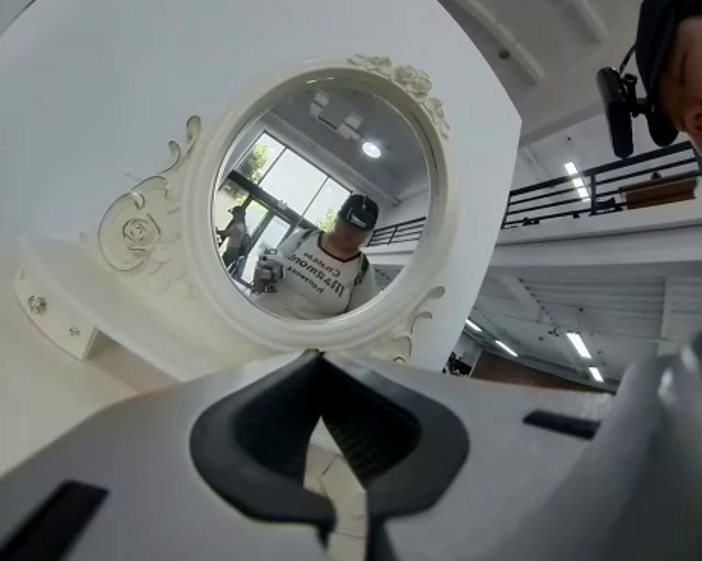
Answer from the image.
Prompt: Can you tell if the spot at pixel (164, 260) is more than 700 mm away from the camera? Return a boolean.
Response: false

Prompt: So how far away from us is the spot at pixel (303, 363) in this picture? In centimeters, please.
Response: roughly 10.0 cm

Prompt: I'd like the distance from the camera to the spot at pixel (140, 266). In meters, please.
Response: roughly 0.281 m

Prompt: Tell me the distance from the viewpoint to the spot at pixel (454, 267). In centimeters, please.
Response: roughly 53.0 cm

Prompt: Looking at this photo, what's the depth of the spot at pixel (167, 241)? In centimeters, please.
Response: roughly 29.3 cm

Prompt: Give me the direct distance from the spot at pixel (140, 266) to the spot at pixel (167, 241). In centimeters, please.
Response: roughly 6.5 cm

